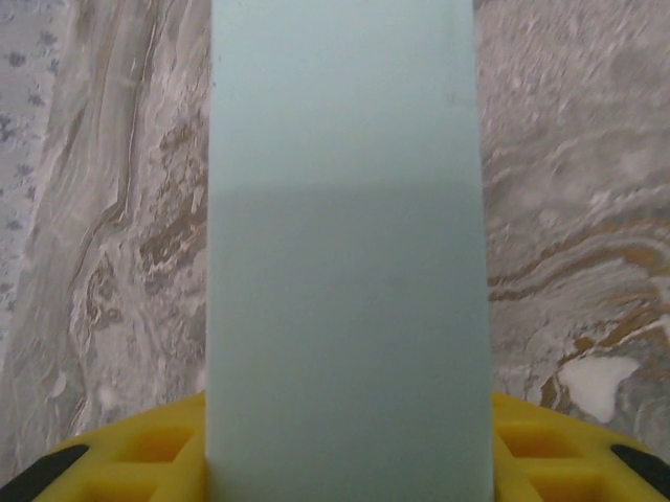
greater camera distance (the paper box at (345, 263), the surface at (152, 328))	surface at (152, 328)
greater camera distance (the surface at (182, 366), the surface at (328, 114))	surface at (182, 366)
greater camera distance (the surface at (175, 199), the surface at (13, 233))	surface at (13, 233)
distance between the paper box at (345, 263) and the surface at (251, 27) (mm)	38
